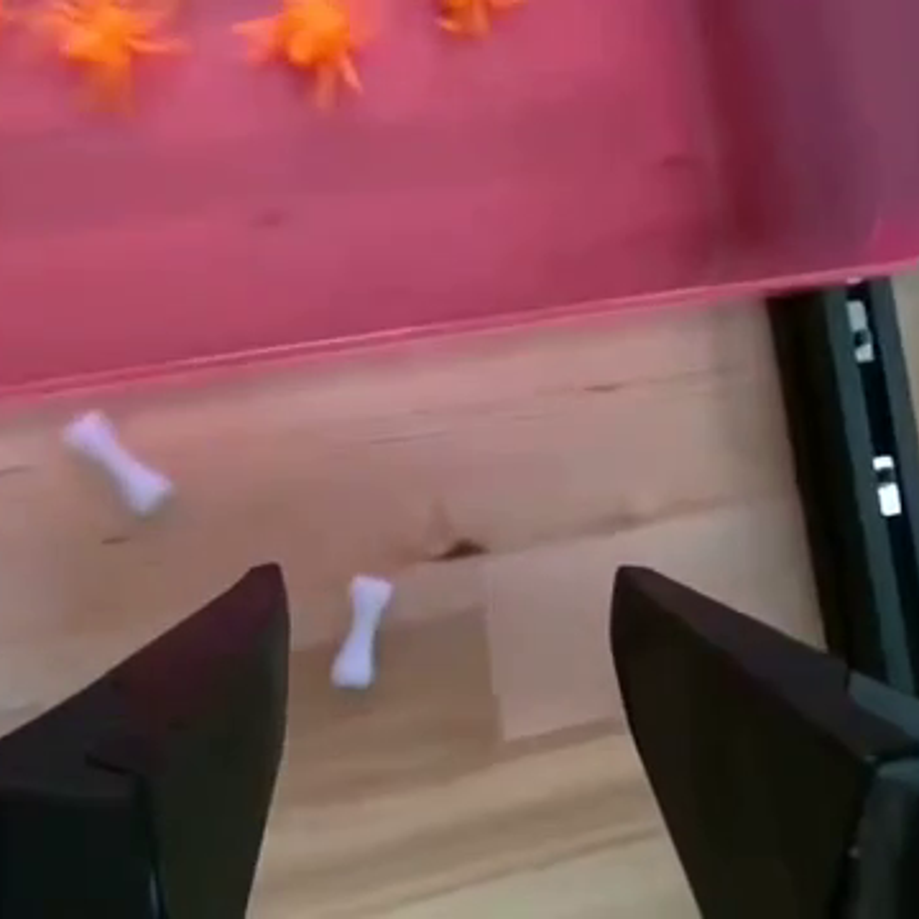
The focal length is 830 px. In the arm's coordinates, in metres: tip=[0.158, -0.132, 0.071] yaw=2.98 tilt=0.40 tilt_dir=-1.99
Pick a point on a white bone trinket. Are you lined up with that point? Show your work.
White bone trinket: at (358, 629)
Going straight down, the gripper lands at: (391, 547)
Gap right in the image ≈ -0.008 m
Gap up in the image ≈ -0.020 m
Image right, in the arm's axes = (cos(yaw), sin(yaw)) = (cos(2.98), sin(2.98)) = (-0.987, 0.161)
Image up, in the arm's axes = (-sin(yaw), cos(yaw)) = (-0.161, -0.987)
Move = gap right × image right + gap up × image up = -0.008 × (-0.987, 0.161) + (-0.020) × (-0.161, -0.987) = (0.011, 0.018) m
Target = tip + move = (0.158, -0.132) + (0.011, 0.018) = (0.169, -0.114) m
Length of the move = √(0.011² + 0.018²) = 0.021 m
Lined up (within 0.02 m)? 0.021 ≥ 0.02, so no
